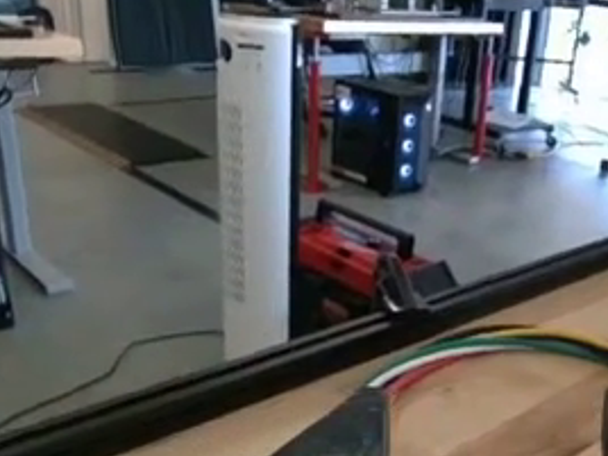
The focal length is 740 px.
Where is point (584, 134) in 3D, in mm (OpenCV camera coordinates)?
(1979, -669, 5029)

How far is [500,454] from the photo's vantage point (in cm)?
36.3

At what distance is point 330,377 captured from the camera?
43.3cm

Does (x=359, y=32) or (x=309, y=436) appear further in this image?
(x=359, y=32)

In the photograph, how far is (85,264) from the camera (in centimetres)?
294.2

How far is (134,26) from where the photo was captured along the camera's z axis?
5.311 metres

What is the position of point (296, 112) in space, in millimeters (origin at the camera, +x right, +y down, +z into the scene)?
(-9, -239, 1597)

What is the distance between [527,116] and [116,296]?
3.375m

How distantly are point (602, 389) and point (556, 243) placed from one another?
2.979m

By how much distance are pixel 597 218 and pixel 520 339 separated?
3.444 m

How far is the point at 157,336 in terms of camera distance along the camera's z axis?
2.378 meters

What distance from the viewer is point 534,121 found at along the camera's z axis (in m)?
4.896

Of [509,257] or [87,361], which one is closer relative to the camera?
[87,361]

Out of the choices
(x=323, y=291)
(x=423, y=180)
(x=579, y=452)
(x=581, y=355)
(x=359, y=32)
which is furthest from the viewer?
(x=423, y=180)

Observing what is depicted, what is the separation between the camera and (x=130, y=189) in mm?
3838

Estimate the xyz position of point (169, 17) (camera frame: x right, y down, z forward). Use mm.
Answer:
(-859, -1389, 5285)

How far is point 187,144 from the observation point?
4.684 meters

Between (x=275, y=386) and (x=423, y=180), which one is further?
(x=423, y=180)

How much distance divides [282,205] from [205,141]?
3181 millimetres

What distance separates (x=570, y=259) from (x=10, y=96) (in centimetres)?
239.9

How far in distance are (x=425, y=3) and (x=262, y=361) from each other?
13.581 feet

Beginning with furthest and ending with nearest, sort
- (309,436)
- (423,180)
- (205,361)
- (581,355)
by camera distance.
(423,180), (205,361), (581,355), (309,436)

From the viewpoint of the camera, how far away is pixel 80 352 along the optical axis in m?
2.282
